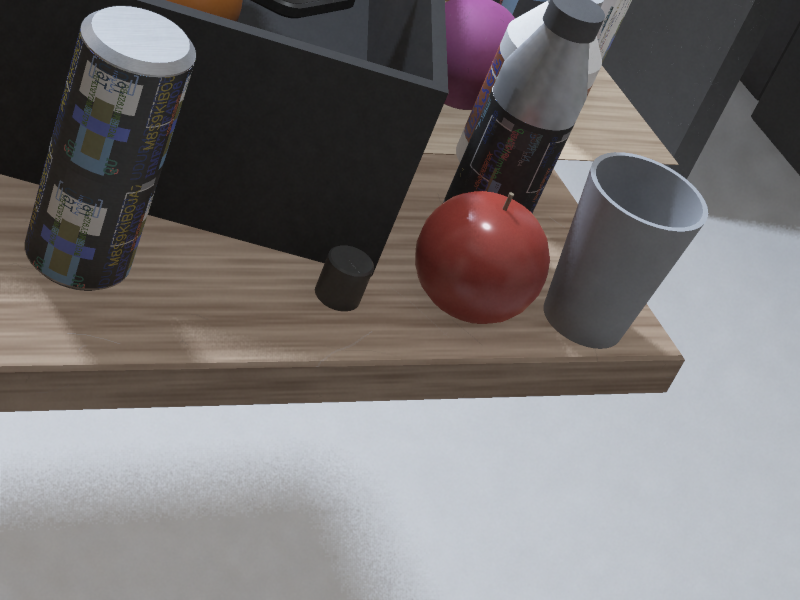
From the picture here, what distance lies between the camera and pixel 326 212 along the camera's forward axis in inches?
35.69

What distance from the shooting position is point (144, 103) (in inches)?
30.56

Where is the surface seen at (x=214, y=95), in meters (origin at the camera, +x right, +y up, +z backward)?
(-0.092, 0.102, -0.864)

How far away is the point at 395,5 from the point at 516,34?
0.289ft

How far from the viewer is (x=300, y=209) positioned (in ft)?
2.97

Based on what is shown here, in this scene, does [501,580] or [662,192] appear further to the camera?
[501,580]

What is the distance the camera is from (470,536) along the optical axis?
1.98 m

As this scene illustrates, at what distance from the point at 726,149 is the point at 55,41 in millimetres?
2203

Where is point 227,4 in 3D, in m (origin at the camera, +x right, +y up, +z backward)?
(-0.098, 0.168, -0.988)

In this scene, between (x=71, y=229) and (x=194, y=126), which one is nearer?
(x=71, y=229)

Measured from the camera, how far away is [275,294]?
89.3 centimetres

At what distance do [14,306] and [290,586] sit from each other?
1.06m

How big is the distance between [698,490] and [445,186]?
125.0cm

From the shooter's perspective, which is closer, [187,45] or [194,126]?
[187,45]

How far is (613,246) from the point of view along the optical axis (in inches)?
35.54

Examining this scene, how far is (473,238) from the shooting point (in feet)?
2.91

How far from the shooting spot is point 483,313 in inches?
35.50

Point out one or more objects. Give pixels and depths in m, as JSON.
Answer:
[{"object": "bottle", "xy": [532, 107], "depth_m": 0.920}, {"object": "cylinder", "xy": [344, 278], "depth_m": 0.886}]
